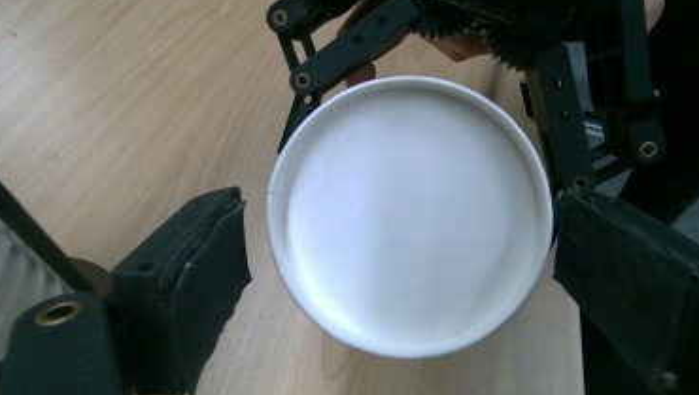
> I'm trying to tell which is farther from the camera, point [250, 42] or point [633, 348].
point [250, 42]
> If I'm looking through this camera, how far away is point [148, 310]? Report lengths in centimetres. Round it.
about 7 centimetres
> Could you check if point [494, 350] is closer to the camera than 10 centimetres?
no
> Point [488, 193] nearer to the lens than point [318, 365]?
yes
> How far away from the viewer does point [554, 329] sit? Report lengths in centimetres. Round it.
about 23 centimetres
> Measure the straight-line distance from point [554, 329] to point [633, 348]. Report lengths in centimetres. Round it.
about 18 centimetres
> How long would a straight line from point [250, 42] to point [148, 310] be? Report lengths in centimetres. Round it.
about 33 centimetres
